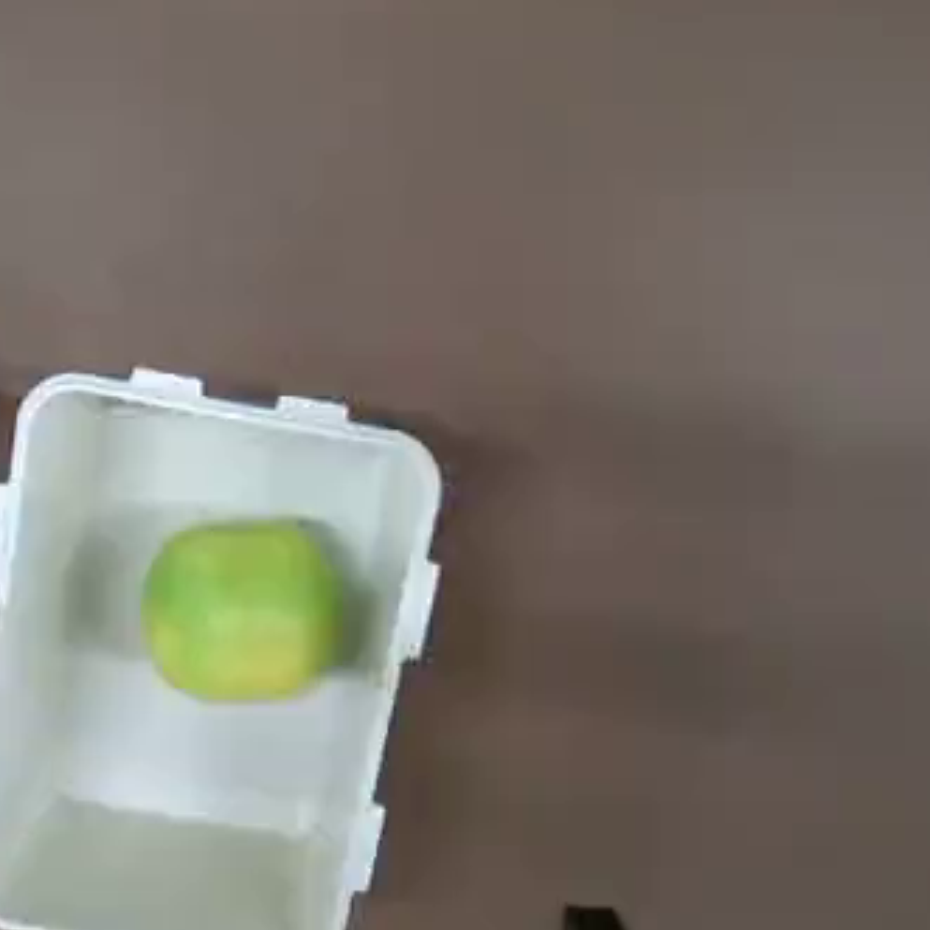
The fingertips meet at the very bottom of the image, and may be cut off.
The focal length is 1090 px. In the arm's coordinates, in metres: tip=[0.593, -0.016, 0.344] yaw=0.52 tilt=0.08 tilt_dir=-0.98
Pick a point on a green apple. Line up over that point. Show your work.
Green apple: at (245, 597)
Spot straight below the gripper: (287, 566)
Error right in the picture: about -0.014 m
Error up in the picture: about -0.009 m
Picture right, in the arm's axes = (cos(yaw), sin(yaw)) = (cos(0.52), sin(0.52)) = (0.868, 0.497)
Picture up, in the arm's axes = (-sin(yaw), cos(yaw)) = (-0.497, 0.868)
Move = error right * picture right + error up * picture up = -0.014 * (0.868, 0.497) + (-0.009) * (-0.497, 0.868) = (-0.008, -0.015) m
Goal = tip + move = (0.593, -0.016) + (-0.008, -0.015) = (0.585, -0.031) m
Distance to move = sqrt((-0.008)^2 + (-0.015)^2) = 0.017 m
Lined up before the move (within 0.02 m)? 0.017 < 0.02, so yes
